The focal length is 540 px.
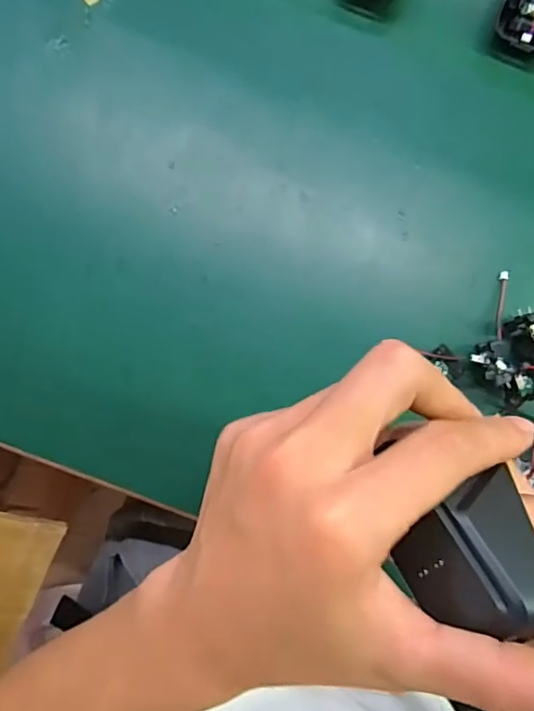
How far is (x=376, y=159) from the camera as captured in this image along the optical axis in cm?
31.3

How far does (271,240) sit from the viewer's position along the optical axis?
315mm

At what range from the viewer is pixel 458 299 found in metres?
0.31

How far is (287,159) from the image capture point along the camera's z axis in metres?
0.31

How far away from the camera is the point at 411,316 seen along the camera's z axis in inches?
12.25

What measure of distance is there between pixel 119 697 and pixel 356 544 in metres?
0.12

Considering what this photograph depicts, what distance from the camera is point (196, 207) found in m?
0.31

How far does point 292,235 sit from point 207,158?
2.56 inches

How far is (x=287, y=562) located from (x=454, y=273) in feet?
0.72

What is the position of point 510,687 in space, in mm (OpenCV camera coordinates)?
(65, 88, 140)

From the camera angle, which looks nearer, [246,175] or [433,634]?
[433,634]

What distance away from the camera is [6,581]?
1.083 ft

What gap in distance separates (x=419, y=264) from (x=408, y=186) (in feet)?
0.15

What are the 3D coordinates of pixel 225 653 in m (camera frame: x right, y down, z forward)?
(-0.013, 0.095, 0.171)

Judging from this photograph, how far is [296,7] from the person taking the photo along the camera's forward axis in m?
0.32

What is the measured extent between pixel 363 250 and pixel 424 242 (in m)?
0.04

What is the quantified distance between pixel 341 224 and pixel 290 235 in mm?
31

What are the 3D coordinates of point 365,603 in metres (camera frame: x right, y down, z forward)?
(0.027, 0.068, 0.147)

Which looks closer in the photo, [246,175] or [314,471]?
[314,471]

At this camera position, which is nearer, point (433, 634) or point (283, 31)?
point (433, 634)

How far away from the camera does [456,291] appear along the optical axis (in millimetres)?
311
